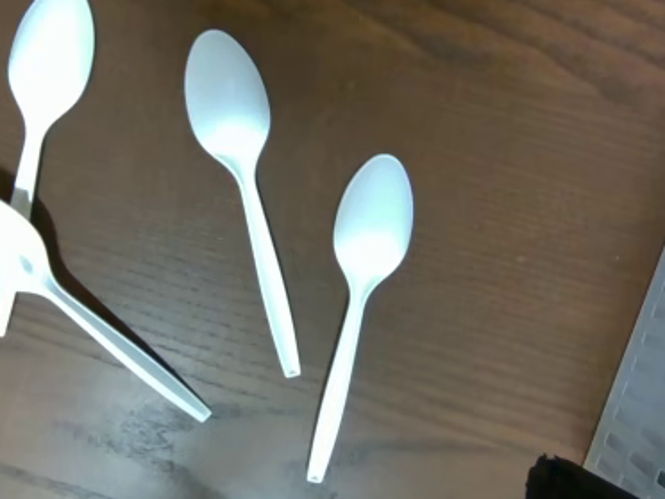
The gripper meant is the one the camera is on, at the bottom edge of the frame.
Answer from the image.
Would the hand remain short of the white spoon at pixel [227, 101] following a 0.1 meters forward move along its axis? Answer in JSON. -> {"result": true}
how do i move the hand so it points straight at the white spoon at pixel [227, 101], left/right and up/down
Answer in m. Answer in JSON. Count right and up as positive. -> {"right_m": -0.009, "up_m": 0.030}
